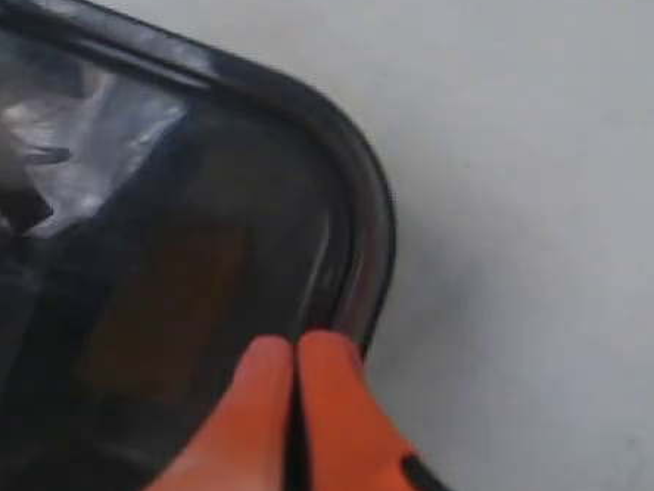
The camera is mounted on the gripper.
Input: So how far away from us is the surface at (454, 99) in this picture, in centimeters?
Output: Estimated at 23.7 centimeters.
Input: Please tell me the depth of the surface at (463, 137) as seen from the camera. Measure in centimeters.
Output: The surface at (463, 137) sits about 23.7 centimeters away.
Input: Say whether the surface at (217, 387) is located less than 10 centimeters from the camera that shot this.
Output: No
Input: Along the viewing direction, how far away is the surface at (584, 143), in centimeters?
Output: Roughly 23.3 centimeters.
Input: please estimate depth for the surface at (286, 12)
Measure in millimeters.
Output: Depth: 241 millimeters.
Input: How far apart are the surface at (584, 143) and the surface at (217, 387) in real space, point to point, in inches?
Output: The distance is about 5.5 inches.
